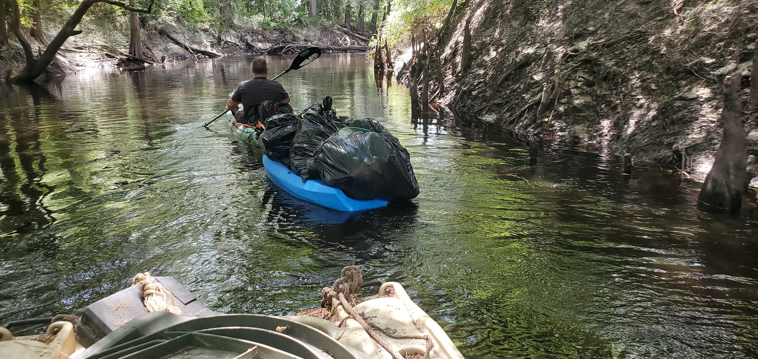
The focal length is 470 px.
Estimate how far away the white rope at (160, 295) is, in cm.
242.8
